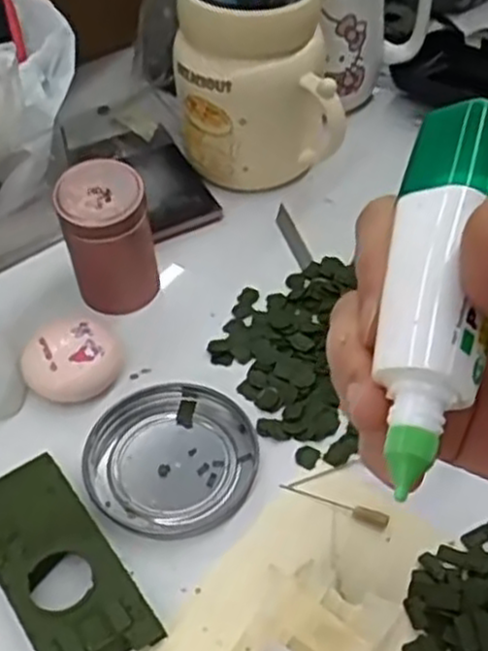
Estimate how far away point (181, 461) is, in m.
0.355
